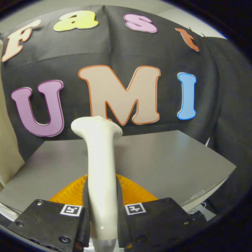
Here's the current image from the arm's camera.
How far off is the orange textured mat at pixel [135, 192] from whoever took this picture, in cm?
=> The orange textured mat at pixel [135, 192] sits 9.3 centimeters from the camera.
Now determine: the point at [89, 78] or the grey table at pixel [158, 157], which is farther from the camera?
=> Of the two, the point at [89, 78] and the grey table at pixel [158, 157], the farther is the point at [89, 78].
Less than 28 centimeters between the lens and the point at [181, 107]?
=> nope
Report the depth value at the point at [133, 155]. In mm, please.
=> The estimated depth of the point at [133, 155] from the camera is 281 millimeters.
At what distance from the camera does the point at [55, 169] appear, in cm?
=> The distance from the camera to the point at [55, 169] is 20.2 centimeters.
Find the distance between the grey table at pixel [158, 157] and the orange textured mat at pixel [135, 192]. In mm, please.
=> The grey table at pixel [158, 157] and the orange textured mat at pixel [135, 192] are 188 millimeters apart.
